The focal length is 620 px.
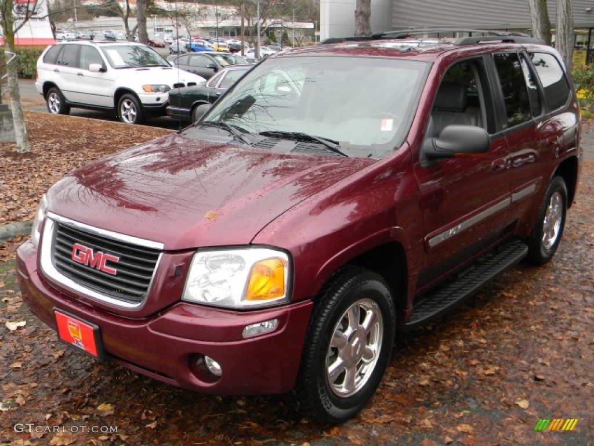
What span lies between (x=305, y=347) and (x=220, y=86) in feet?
33.7

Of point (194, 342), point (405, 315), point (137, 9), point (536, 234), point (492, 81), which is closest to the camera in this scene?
point (194, 342)

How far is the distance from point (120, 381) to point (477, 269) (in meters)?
2.50

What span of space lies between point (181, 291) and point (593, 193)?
6.88 m

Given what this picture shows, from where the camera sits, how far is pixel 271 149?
357 centimetres

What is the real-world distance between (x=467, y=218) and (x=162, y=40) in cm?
6789

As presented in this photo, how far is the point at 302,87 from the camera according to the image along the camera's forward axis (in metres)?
4.00

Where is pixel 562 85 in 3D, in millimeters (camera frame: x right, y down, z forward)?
(2300, -1194, 5336)

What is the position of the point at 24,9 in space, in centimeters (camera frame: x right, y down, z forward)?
(-448, -351, 1012)

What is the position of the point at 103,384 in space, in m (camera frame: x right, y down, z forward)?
(-1.08, 0.90, 3.43)

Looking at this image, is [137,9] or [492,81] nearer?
[492,81]

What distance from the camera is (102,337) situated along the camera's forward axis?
9.14 feet

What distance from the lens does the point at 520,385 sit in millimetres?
3492

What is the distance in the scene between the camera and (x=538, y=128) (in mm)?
4672

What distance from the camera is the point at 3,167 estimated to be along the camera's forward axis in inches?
328

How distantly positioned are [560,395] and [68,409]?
2647 mm

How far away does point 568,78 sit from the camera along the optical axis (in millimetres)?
5488

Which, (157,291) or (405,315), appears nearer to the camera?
(157,291)

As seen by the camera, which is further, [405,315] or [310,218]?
[405,315]

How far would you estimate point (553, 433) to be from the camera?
10.1 ft

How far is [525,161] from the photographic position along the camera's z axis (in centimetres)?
447

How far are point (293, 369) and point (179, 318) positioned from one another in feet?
1.80

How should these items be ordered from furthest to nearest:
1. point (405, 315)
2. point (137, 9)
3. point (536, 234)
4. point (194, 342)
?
point (137, 9)
point (536, 234)
point (405, 315)
point (194, 342)
